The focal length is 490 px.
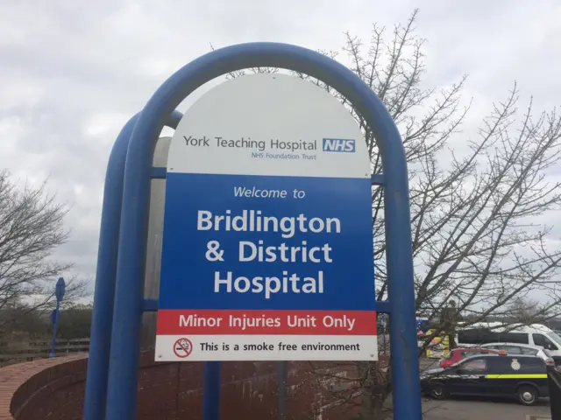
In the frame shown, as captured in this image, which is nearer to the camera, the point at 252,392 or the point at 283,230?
the point at 283,230

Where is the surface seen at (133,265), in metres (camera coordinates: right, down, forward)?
(-0.67, 0.25, 2.26)

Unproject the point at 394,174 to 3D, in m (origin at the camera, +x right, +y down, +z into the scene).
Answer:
(0.57, -0.18, 2.46)

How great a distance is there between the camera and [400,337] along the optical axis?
2301mm

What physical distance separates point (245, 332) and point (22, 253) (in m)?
13.1

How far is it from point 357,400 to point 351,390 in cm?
102

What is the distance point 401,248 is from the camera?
2369 millimetres

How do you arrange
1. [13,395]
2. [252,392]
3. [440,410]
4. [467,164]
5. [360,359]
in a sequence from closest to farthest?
[360,359] < [13,395] < [467,164] < [252,392] < [440,410]

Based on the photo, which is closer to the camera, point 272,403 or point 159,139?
point 159,139

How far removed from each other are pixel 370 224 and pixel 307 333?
0.60 m

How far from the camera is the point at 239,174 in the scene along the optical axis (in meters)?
2.35

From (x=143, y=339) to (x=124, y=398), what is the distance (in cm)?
98

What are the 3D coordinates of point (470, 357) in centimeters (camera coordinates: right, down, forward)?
(442, 344, 1150)

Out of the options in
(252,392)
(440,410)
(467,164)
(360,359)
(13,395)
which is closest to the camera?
(360,359)

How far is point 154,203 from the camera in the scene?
103 inches

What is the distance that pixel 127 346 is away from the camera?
2184 millimetres

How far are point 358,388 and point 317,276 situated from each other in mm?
1877

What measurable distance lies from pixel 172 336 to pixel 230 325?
10.2 inches

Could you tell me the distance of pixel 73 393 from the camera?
369cm

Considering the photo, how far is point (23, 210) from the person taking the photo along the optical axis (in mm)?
13594

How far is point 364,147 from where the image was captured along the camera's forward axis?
2.47 metres

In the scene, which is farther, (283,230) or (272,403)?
(272,403)

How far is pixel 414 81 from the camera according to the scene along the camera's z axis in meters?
4.37
